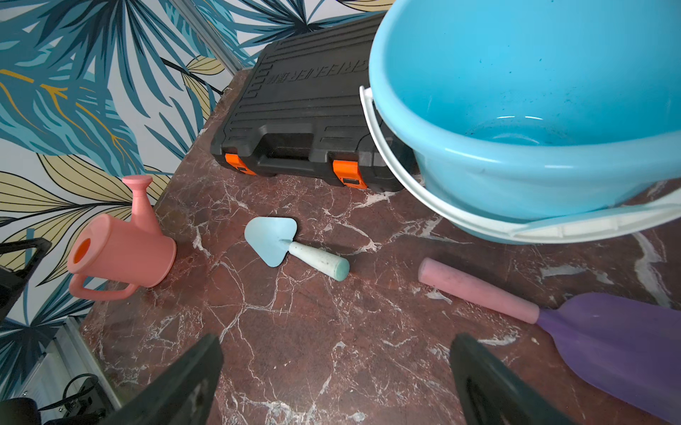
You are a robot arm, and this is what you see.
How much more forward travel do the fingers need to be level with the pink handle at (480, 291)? 11 centimetres
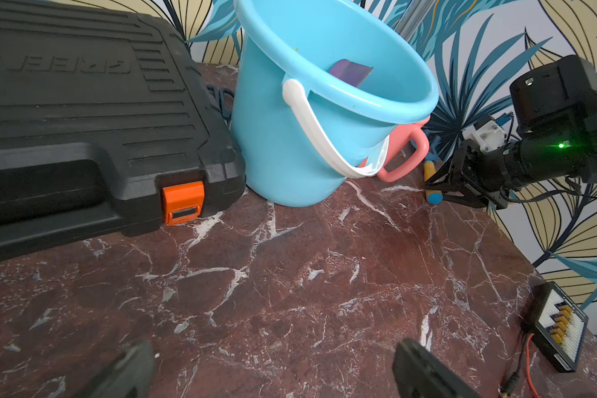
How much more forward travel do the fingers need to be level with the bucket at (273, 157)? 21 centimetres
